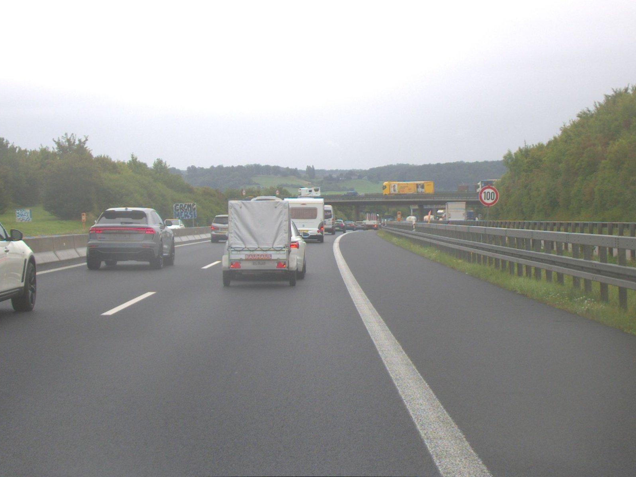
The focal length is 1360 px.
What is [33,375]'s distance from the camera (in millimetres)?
12571

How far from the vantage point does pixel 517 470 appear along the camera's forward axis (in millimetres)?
8180

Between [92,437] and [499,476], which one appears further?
[92,437]

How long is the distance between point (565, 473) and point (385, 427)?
186 centimetres

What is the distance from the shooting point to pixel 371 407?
1071 cm

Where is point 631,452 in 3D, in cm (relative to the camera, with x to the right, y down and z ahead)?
(202, 137, 881)

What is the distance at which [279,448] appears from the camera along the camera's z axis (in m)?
8.92

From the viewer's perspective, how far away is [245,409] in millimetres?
10688

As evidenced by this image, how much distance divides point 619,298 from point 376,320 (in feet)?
17.8

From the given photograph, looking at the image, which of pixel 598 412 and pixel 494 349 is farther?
pixel 494 349

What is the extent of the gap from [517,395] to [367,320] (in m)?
8.18

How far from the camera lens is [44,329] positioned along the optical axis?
17719 millimetres

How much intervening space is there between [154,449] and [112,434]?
0.71m

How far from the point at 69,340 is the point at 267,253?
11466 millimetres

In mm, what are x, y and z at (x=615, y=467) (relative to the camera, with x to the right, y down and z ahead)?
(1812, 1387, 8336)

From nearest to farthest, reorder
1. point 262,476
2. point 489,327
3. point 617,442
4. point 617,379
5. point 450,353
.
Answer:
point 262,476
point 617,442
point 617,379
point 450,353
point 489,327

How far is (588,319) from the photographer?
19567mm

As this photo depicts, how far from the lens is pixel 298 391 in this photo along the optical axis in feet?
37.9

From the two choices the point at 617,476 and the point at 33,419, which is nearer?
the point at 617,476

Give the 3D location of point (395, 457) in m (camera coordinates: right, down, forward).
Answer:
(0.49, 1.36, 8.54)

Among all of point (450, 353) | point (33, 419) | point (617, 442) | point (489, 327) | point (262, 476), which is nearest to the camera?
point (262, 476)

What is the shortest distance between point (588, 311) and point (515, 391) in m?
9.40

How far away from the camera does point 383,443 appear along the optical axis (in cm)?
916
